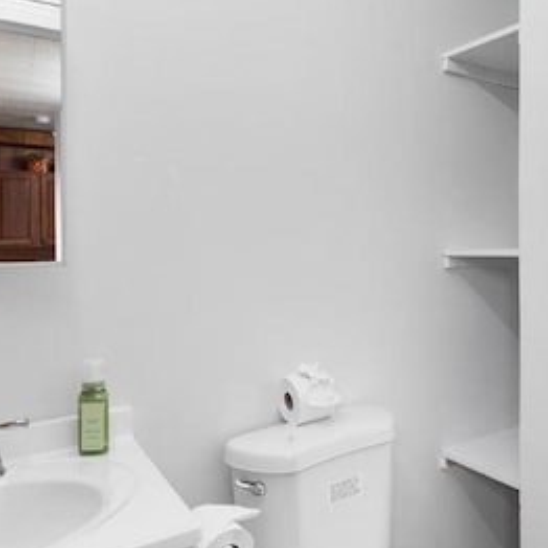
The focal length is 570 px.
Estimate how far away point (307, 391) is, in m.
1.486
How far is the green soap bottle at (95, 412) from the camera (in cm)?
117.2
